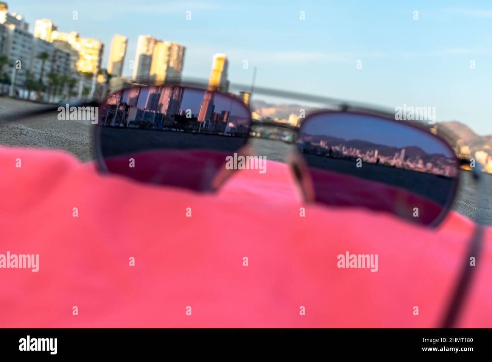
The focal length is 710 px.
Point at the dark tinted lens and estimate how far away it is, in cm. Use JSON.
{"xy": [379, 165], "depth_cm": 27.0}
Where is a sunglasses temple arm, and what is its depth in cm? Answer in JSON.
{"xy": [471, 252], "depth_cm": 22.5}
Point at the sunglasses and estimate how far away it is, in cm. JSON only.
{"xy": [316, 161], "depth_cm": 26.6}
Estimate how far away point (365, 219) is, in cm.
23.1
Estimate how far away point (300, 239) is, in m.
0.221
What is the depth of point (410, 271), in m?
0.212
